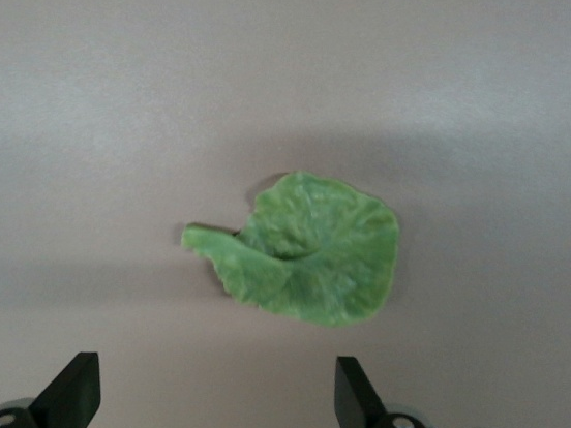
In the approach direction, what's the distance between the fingertips and the leaf at [312, 257]?

11.8 centimeters ahead.

Work out whether, in its camera frame, the gripper shifts up or down to point straight at the leaf at [312, 257].

Up, in the image.

How far across, left or right, is the leaf at [312, 257] from the jaws?

About 5.9 centimeters to the right.

